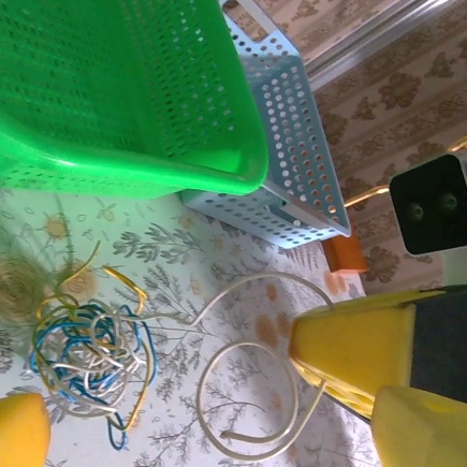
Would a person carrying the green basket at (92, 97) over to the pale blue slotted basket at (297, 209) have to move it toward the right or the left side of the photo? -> Right
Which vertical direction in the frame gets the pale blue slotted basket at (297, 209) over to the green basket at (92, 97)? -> Up
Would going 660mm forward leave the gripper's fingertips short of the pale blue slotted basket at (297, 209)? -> No
